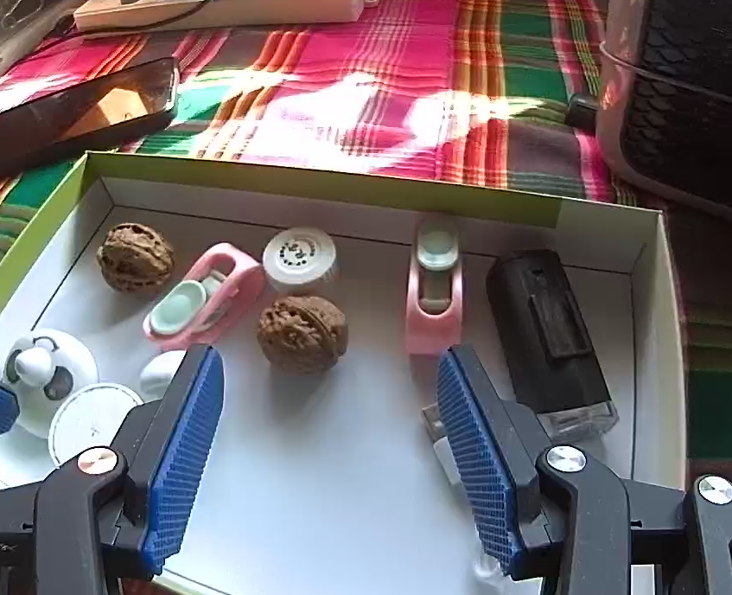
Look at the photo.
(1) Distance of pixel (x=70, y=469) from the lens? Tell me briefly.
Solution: About 7.4 centimetres from the camera.
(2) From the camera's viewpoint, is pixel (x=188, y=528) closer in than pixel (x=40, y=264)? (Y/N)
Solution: Y
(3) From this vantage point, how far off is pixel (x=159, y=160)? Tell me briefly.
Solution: Roughly 20.6 centimetres from the viewpoint.
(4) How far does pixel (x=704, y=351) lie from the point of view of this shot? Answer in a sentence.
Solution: The camera is 17.2 centimetres from pixel (x=704, y=351).
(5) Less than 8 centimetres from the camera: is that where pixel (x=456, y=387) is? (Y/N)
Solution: N
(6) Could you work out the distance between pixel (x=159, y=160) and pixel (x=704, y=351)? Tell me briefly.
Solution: Approximately 23.1 centimetres.
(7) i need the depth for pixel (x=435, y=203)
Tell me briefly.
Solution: Depth: 18.6 centimetres.
